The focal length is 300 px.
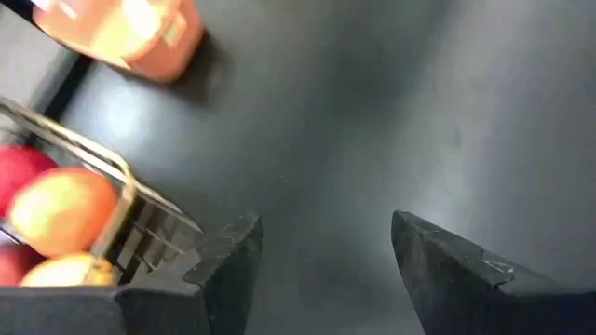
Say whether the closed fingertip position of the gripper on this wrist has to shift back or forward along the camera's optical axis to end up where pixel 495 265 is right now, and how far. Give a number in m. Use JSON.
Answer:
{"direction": "back", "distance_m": 0.045}

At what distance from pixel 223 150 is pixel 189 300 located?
0.828ft

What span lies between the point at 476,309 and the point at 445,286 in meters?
0.011

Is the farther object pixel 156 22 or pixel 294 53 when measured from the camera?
pixel 156 22

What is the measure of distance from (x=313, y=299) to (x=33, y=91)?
15.43 inches

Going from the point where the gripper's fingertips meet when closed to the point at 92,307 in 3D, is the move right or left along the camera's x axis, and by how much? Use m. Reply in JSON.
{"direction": "left", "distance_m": 0.035}

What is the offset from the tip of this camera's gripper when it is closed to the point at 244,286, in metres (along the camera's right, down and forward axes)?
(-0.026, 0.013, -0.026)

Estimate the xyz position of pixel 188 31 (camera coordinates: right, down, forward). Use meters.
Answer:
(-0.116, -0.144, 0.309)

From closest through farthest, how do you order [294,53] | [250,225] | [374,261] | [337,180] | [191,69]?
[250,225]
[374,261]
[337,180]
[294,53]
[191,69]

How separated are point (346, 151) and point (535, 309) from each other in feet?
0.735

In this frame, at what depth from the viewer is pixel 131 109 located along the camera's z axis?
1.099 ft

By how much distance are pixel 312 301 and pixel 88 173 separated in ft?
0.735

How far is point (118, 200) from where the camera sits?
276mm

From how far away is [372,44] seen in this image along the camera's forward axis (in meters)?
0.291

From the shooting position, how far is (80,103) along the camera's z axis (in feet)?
1.161

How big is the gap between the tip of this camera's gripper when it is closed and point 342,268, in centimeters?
14.8

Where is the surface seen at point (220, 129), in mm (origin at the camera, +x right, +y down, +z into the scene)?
(-81, -41, 303)

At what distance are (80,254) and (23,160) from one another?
0.113m

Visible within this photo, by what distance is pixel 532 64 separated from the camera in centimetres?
25.3

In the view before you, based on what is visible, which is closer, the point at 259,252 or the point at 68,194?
the point at 259,252

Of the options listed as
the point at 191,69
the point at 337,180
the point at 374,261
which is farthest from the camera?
the point at 191,69

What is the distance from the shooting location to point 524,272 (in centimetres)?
6.2

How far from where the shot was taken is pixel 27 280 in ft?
0.792

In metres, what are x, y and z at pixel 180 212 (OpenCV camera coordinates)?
(-0.114, 0.040, 0.284)

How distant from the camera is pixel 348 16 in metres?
0.306

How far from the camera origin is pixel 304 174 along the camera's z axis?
27.1 cm

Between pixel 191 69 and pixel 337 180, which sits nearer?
pixel 337 180
